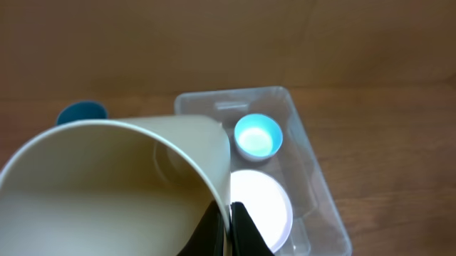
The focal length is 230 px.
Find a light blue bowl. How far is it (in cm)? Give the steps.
Pixel: (258, 136)
Edges: (234, 137), (282, 137)
Apparent size = 282 − 234 = 48 px
Real size ≈ 11.9 cm
Depth = focal length × real size / apparent size = 230 × 11.9 / 48 = 57.0 cm
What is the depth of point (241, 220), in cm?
7.4
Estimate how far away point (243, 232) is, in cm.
6.7
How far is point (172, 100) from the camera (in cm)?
68.3
